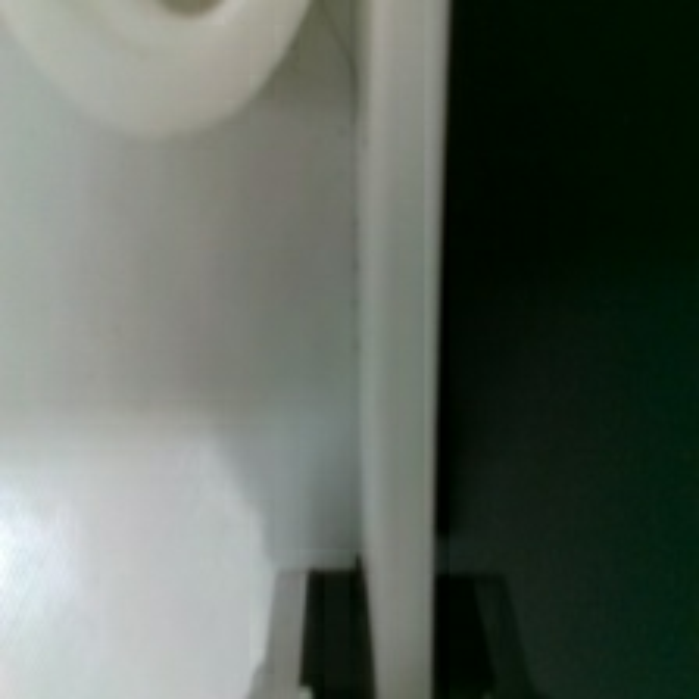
What's the depth to the spot at pixel <631, 57>? Tell me briefly.

0.081 m.

Quick one: depth of the spot at pixel <79, 360>? Tell me briefly.

The camera is 0.083 m from the spot at pixel <79, 360>.

In this picture, how far from the camera is the spot at pixel <603, 76>? Tell me briefly.

Maybe 0.082 m.

What's the distance from my viewpoint to the spot at pixel <279, 432>? Tell me briefly.

The camera is 0.088 m from the spot at pixel <279, 432>.

Quick one: depth of the spot at pixel <185, 650>? Tell me briefly.

About 0.096 m.

Tell me the distance between the camera and the spot at pixel <641, 391>. Tell me briefly.

The spot at pixel <641, 391> sits about 0.094 m away.

